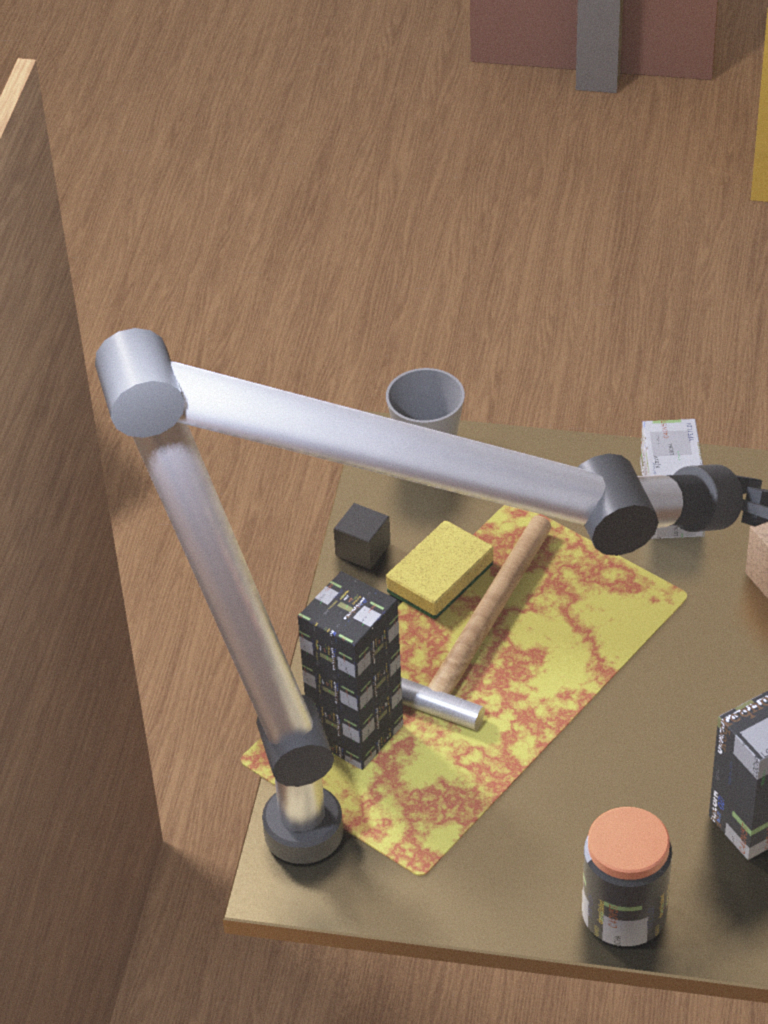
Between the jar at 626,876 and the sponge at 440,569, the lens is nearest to the jar.
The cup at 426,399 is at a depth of 2.95 meters.
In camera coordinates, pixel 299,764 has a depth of 2.44 meters.
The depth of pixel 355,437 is 2.13 meters.
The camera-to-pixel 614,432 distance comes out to 4.32 meters.
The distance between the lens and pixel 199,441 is 4.34 meters.
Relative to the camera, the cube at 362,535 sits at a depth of 2.81 meters.
